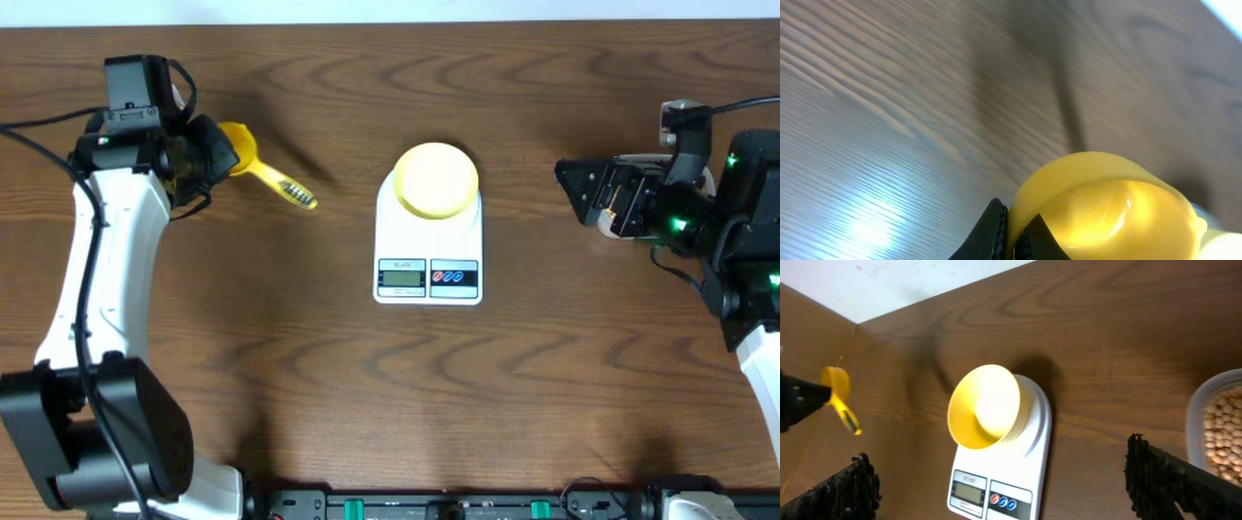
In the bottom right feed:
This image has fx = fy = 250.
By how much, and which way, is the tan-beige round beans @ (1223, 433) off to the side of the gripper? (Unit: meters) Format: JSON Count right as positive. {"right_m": 0.191}
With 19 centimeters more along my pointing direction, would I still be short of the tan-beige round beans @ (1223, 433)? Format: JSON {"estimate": false}
